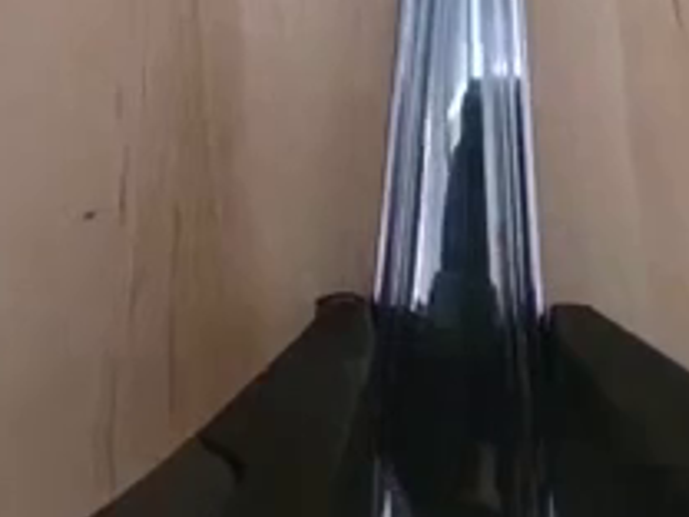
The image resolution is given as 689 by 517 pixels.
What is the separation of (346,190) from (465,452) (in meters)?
0.024

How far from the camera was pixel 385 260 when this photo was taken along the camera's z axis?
0.091 meters

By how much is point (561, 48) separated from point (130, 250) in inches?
1.57

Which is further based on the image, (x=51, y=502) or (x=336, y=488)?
(x=51, y=502)

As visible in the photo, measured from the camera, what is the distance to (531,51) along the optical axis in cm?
8.9

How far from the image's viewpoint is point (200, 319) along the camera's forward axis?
0.089 m

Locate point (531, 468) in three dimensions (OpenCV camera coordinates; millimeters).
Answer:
(16, 18, 93)

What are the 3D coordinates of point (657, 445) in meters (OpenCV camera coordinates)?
(0.022, 0.013, 0.076)

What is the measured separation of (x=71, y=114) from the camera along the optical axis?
8.7 cm

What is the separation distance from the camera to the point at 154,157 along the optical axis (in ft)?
0.287

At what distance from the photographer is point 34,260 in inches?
3.46

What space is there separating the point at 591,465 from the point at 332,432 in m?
0.024

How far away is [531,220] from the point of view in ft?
0.298

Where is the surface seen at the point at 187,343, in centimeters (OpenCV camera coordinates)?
(-1.3, 0.7, 8.9)

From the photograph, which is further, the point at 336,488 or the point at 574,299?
the point at 574,299

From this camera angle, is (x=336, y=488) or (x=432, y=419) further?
(x=432, y=419)

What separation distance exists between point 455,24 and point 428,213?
1.6 cm

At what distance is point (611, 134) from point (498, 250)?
0.014m

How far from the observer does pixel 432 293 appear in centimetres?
9.1

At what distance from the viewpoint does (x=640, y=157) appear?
0.304 ft

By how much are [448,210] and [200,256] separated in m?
0.021
